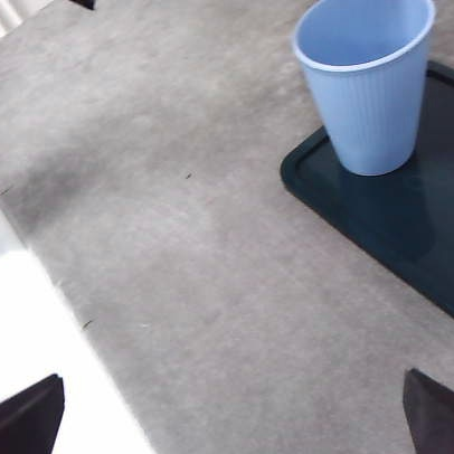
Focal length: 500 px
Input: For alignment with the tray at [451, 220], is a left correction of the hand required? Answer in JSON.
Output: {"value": false}
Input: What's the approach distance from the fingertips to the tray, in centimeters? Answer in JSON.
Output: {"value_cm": 21.5}
